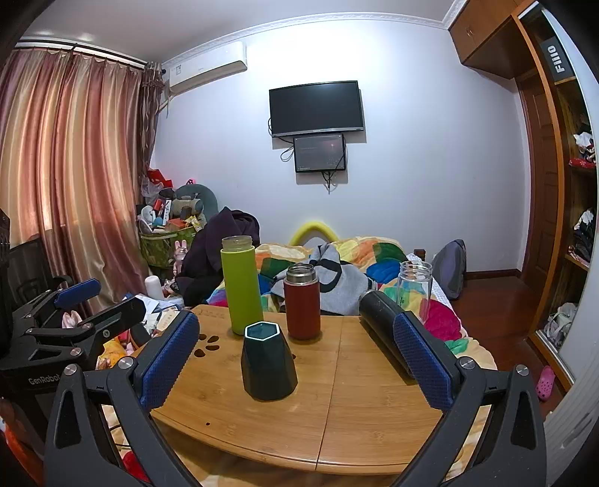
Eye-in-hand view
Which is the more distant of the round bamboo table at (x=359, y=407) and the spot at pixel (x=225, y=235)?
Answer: The spot at pixel (x=225, y=235) sits farther back.
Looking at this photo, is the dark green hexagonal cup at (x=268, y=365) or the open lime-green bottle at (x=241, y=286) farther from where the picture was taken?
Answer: I think the open lime-green bottle.
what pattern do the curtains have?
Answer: vertical stripes
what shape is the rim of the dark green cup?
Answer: a hexagon
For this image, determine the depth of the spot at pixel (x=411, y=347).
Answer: 8.7 cm or so.
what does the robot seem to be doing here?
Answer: it looks like it's getting ready to handle the cups and bottles on the table.
